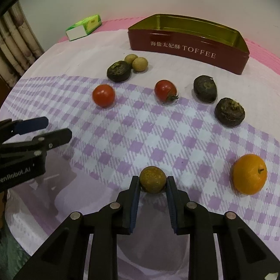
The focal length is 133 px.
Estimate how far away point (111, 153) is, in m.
0.144
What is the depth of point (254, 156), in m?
0.104
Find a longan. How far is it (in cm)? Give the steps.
Position in the image: (152, 179)
Endpoints: (139, 179), (166, 179)
Span in pixels = 166 − 139 = 27 px
Actual span ≈ 2.3 cm
Distance = focal length × actual span / span in pixels = 133 × 2.3 / 27 = 11.3 cm
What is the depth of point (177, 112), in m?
0.157
